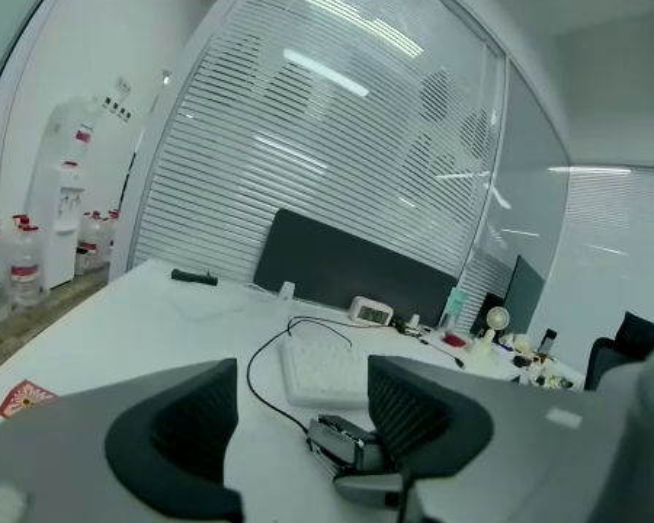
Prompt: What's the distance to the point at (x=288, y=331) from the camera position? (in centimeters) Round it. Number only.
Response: 46

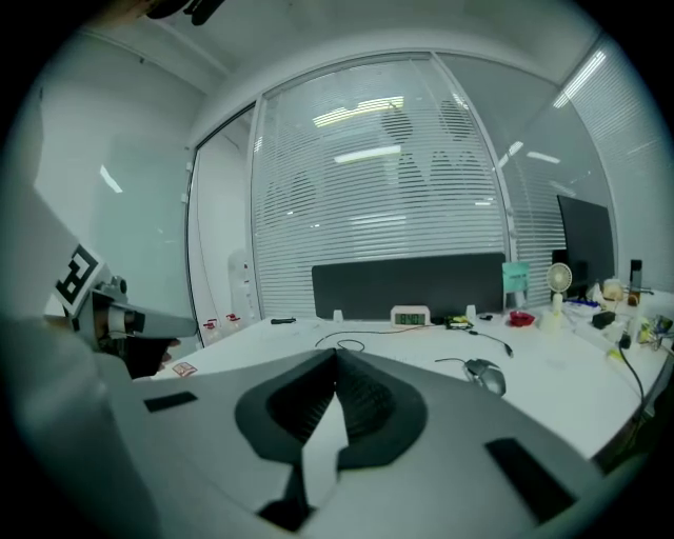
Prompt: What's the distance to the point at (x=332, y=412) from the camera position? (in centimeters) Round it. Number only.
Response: 23

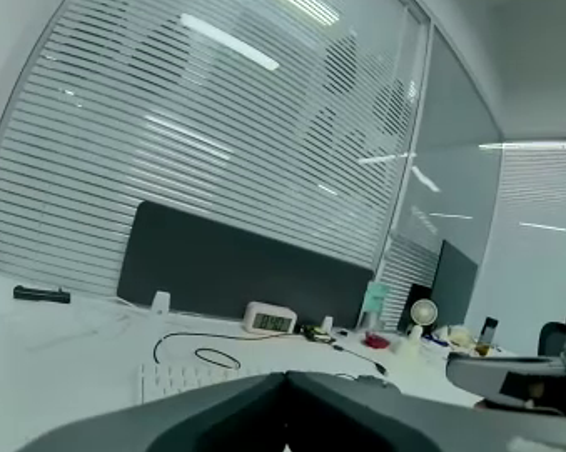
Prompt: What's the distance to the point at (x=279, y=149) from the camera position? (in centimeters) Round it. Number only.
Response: 74

